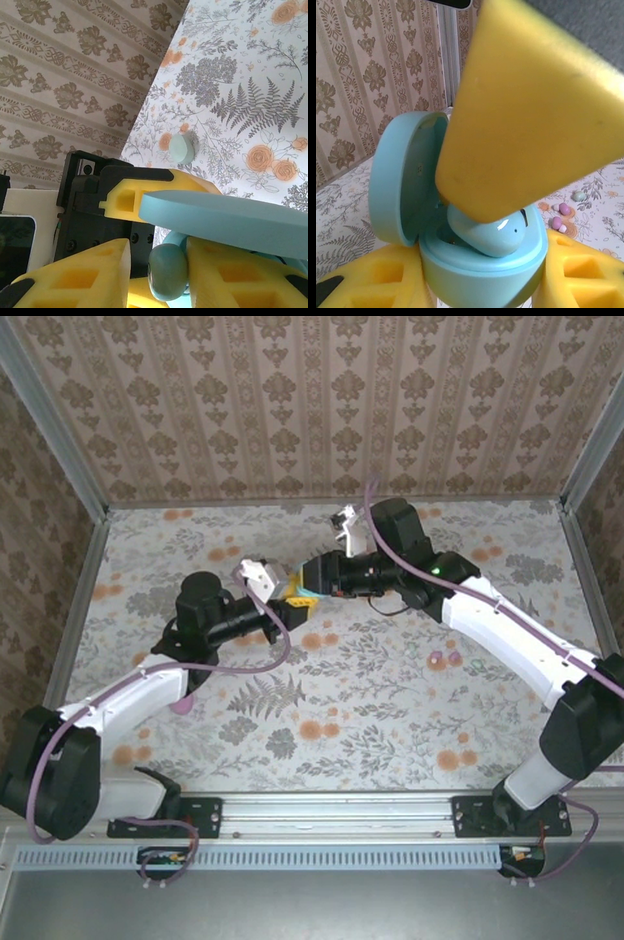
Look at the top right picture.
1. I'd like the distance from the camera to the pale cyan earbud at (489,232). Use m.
0.059 m
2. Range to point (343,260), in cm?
36.4 cm
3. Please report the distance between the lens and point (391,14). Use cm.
59.5 cm
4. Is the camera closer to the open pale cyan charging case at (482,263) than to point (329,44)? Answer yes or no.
Yes
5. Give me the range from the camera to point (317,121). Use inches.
19.9 in
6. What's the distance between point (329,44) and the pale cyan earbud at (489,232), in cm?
56.3 cm
